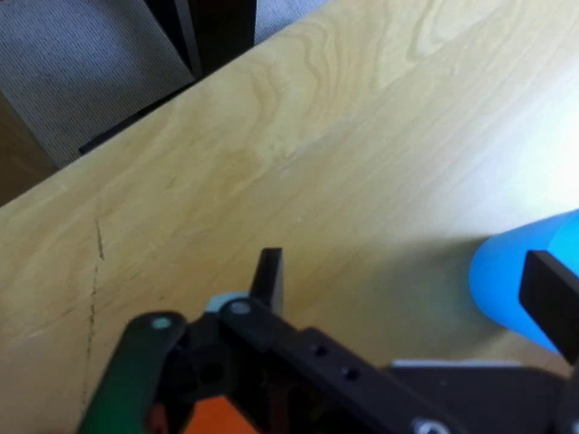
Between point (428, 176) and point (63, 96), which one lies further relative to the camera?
point (63, 96)

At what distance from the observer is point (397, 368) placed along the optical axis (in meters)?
0.094

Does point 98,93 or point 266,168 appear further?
point 98,93

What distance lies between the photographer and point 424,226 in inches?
10.59

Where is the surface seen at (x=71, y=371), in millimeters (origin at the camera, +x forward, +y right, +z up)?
(241, -115, -82)

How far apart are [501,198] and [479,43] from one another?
103 mm

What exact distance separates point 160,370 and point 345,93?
0.712 ft

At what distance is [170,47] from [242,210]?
0.895 metres

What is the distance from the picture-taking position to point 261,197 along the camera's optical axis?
0.853ft

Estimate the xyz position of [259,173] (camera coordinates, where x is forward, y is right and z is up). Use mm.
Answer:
(261, -17, 25)

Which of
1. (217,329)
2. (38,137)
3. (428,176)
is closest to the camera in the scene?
(217,329)

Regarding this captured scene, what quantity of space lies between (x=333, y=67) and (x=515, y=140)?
0.420 feet

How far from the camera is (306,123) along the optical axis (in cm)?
26.7

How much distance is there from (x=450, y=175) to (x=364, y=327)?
0.109m

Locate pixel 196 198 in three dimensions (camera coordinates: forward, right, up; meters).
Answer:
(0.256, -0.052, 0.011)

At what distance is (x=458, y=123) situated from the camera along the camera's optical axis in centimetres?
27.7

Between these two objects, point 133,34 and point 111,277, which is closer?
point 111,277

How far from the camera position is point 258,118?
264 mm

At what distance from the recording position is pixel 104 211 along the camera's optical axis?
0.250 meters

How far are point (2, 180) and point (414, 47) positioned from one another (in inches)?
38.93

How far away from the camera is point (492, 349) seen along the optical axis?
26.7 centimetres

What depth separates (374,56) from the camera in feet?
0.903

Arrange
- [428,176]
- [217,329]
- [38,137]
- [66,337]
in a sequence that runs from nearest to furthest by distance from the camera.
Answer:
[217,329] → [66,337] → [428,176] → [38,137]
